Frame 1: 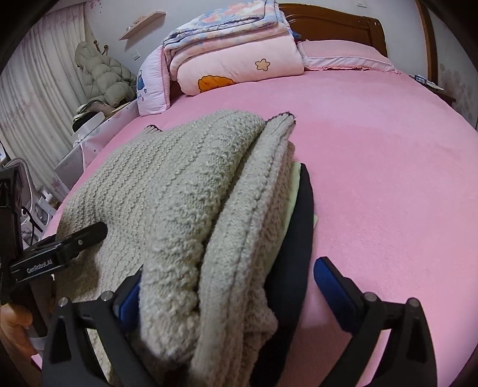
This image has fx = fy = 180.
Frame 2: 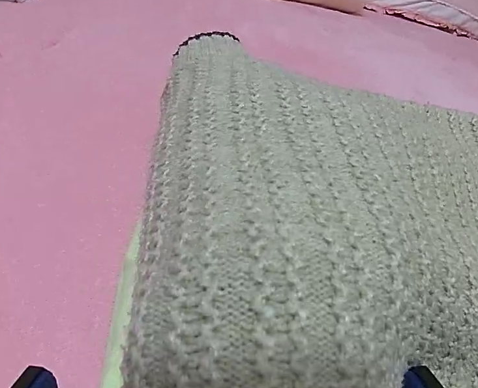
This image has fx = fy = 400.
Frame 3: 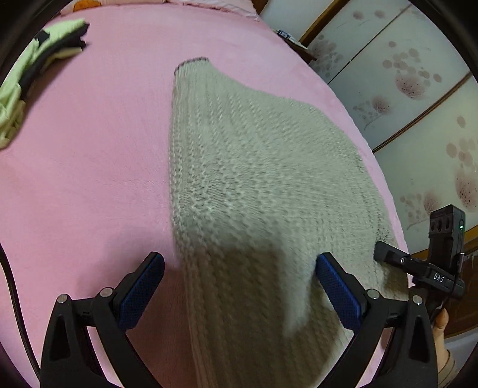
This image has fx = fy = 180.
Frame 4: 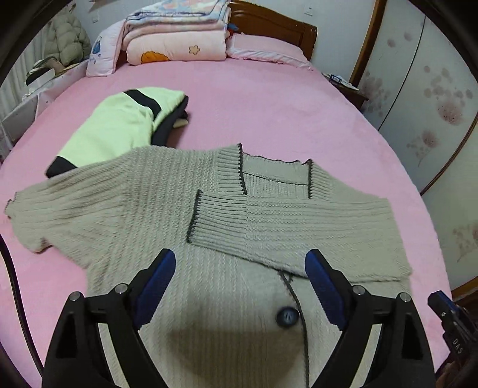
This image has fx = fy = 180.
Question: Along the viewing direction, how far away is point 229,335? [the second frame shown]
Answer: 9.5 centimetres

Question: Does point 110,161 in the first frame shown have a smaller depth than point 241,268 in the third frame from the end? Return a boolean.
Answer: false

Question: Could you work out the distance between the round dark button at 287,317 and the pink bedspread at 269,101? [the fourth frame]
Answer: 60.1 centimetres

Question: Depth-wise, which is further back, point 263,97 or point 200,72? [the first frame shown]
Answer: point 200,72

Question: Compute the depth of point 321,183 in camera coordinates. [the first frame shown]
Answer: 20.3 centimetres

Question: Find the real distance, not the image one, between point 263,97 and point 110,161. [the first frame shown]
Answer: 48.3 centimetres

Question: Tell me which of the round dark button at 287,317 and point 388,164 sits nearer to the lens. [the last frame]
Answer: the round dark button at 287,317

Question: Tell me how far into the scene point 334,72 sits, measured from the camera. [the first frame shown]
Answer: 62.3 centimetres

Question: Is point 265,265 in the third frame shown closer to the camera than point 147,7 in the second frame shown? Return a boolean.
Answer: true

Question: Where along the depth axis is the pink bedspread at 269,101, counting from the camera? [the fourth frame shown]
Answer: 54.5 centimetres

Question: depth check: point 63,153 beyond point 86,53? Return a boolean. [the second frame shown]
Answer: false

